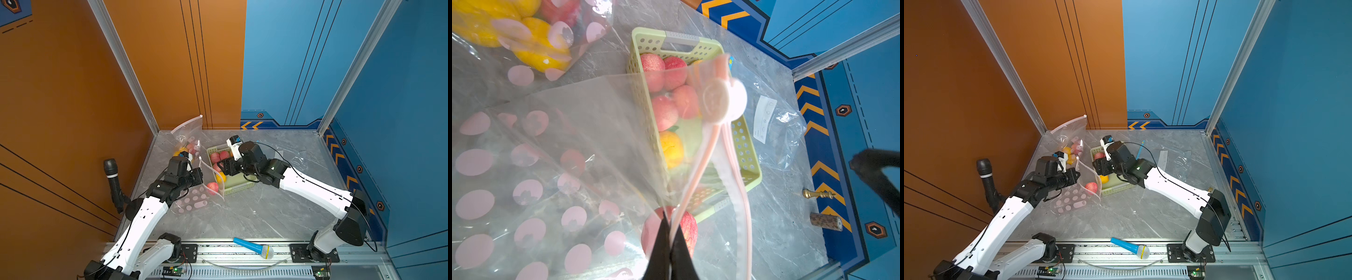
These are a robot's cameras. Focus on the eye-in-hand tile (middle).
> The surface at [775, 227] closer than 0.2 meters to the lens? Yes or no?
no
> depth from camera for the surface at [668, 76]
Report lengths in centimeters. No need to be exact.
30 centimeters
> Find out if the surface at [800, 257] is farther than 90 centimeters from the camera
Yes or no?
no
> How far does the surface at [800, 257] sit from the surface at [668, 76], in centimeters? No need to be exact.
62 centimeters
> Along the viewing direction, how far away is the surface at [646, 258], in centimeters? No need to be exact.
23 centimeters
